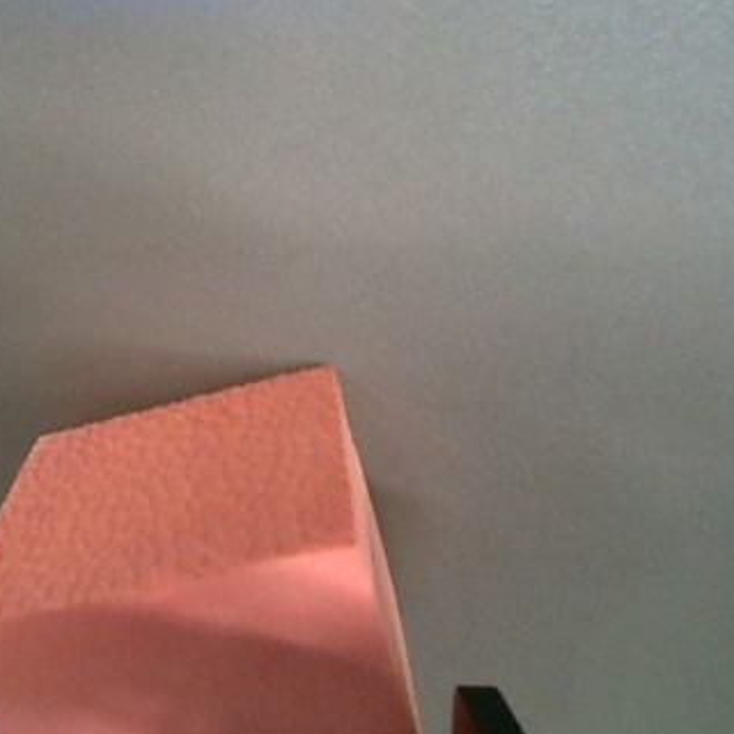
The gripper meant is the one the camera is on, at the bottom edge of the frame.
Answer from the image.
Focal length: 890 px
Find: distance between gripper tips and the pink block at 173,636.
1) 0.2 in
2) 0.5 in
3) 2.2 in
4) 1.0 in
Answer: 3)
